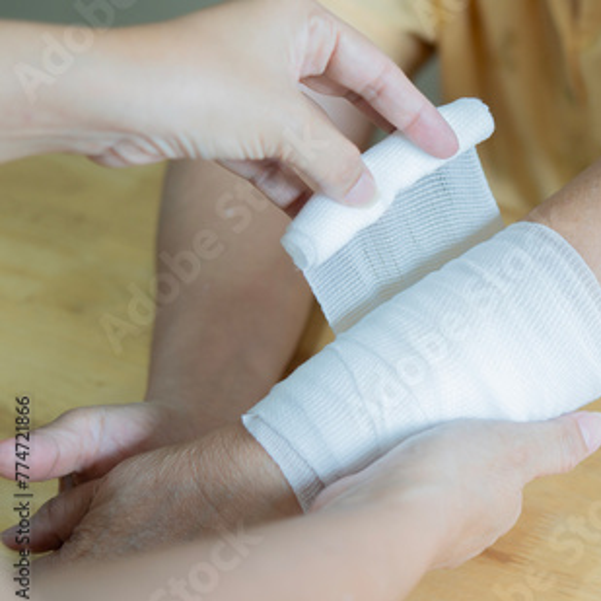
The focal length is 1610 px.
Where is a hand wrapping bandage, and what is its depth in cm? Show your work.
Location: (430, 316)
Edge pixels: (263, 444), (551, 230)
Size in pixels = √((551 - 263)² + (444 - 230)²) = 359 px
True size ≈ 16.0 cm
Depth = focal length · true size / size in pixels = 1610 · 16.0 / 359 = 71.8 cm
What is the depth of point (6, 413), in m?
0.839
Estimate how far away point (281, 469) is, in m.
0.700
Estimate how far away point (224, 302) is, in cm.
88.4
